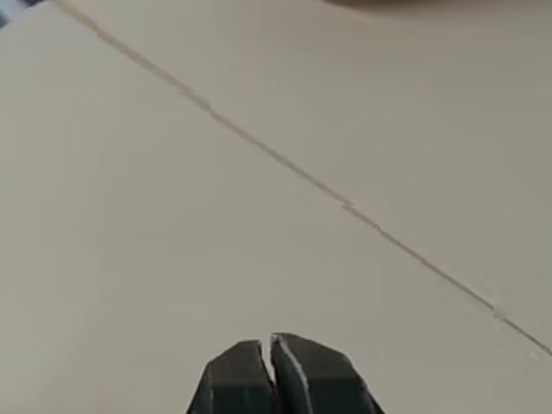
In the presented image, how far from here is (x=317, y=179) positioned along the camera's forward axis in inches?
14.98

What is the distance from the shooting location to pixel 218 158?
1.380 ft

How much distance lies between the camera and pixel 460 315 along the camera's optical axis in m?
0.29

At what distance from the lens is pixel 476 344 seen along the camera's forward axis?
28.2 centimetres

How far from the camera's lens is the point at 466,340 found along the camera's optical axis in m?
0.28

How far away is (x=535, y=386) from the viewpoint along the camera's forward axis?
0.863 ft

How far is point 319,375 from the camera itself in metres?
0.08

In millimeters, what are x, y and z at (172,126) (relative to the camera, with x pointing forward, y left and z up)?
(461, 69, 52)

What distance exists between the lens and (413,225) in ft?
1.10

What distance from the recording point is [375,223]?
34.3 centimetres

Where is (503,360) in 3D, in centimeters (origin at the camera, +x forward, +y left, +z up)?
(27.4, -8.9, -6.1)
